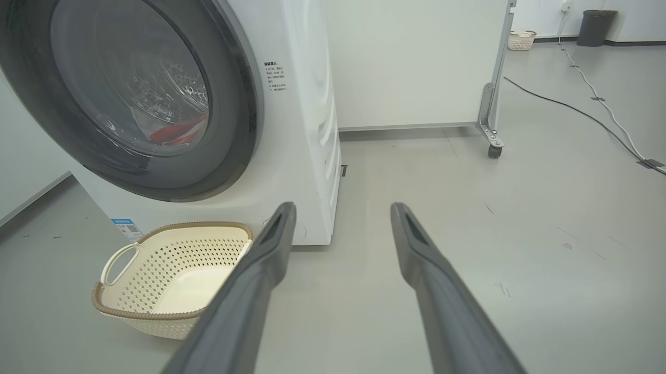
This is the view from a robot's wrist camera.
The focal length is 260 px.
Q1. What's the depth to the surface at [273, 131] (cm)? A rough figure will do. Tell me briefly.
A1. Approximately 48 cm.

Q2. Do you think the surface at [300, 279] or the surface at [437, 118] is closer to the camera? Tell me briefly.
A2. Closer: the surface at [300, 279]

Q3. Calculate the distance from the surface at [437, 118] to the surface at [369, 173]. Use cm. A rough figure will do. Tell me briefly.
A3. It's about 39 cm.

